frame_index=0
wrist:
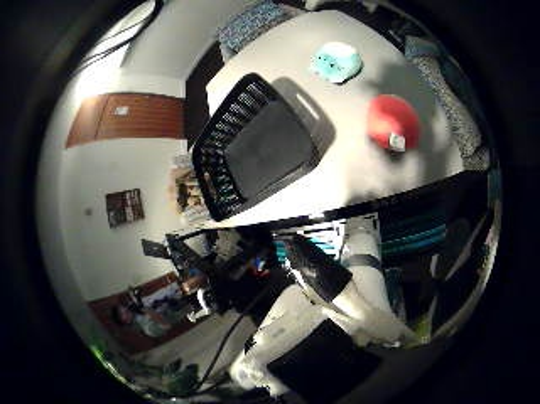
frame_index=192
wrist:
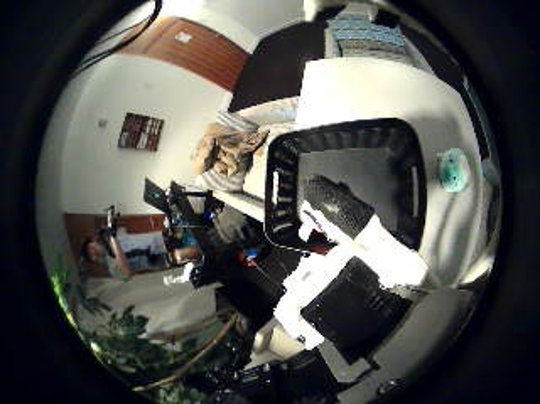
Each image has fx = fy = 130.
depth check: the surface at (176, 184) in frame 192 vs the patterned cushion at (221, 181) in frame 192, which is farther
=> Probably the surface at (176, 184) in frame 192.
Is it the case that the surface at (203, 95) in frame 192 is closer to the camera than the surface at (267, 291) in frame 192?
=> no
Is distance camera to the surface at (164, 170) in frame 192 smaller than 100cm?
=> no
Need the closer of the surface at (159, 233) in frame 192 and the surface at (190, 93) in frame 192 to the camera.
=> The surface at (159, 233) in frame 192 is closest.
